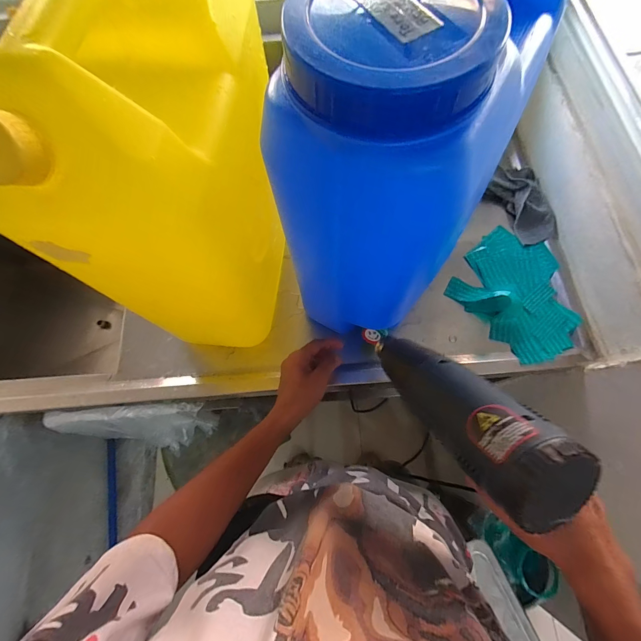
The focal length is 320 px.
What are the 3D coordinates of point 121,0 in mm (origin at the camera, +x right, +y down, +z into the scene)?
(-149, -239, 240)

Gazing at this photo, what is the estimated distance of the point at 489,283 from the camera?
1.874 feet

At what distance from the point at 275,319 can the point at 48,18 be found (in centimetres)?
42.4

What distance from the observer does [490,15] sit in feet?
0.53

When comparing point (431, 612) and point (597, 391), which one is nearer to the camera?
point (431, 612)

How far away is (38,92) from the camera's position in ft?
0.58

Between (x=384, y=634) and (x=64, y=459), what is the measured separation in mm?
1296

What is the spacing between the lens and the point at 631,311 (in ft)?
1.50

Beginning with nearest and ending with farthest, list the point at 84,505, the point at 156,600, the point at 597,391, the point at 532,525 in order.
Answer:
the point at 532,525
the point at 156,600
the point at 597,391
the point at 84,505

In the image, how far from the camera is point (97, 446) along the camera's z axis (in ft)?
3.83

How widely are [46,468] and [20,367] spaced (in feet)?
1.15

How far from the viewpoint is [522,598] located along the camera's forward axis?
0.90m

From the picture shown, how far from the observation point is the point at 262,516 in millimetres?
383

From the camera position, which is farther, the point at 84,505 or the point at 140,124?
the point at 84,505

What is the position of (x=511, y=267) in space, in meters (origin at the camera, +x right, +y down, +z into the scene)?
(0.345, -0.096, 0.579)

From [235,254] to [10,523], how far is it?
1.24 meters

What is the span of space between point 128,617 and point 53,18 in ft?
1.32

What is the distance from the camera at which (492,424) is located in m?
0.24

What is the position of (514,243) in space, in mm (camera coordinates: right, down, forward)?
(359, -141, 593)

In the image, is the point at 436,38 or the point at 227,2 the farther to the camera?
the point at 227,2

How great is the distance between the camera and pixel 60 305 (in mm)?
1123

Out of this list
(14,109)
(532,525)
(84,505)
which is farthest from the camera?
(84,505)

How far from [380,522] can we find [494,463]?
0.18 meters
